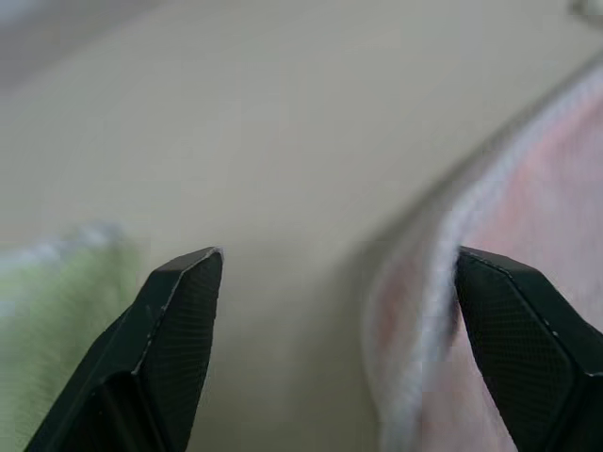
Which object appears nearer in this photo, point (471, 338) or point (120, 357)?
point (120, 357)

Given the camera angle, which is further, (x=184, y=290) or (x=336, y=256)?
(x=336, y=256)

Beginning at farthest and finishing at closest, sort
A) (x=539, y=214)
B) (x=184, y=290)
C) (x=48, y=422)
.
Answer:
(x=539, y=214) → (x=184, y=290) → (x=48, y=422)

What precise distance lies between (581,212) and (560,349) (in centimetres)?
9.4

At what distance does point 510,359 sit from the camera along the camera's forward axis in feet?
0.237

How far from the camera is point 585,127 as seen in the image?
0.145m

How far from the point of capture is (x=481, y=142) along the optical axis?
0.517 feet

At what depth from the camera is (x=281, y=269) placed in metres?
0.147

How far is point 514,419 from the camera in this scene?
0.234 feet

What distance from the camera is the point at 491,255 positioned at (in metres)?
0.086

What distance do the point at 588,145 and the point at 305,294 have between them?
12.3cm

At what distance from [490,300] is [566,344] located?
0.020 meters

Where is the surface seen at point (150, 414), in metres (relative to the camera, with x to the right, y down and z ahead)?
(-0.025, 0.031, 0.060)

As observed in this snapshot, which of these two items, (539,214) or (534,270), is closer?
(534,270)

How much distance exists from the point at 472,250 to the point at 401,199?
0.218 feet

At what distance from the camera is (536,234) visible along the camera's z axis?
0.128 metres

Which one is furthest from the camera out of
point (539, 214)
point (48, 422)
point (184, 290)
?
point (539, 214)

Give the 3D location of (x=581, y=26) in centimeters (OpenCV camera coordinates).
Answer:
(14.0, -10.1, 18.3)

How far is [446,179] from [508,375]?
9.6 cm

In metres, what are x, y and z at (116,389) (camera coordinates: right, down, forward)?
(-0.029, 0.026, 0.058)

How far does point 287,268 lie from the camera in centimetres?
14.7

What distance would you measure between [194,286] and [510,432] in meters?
0.071

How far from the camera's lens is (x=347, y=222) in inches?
6.11
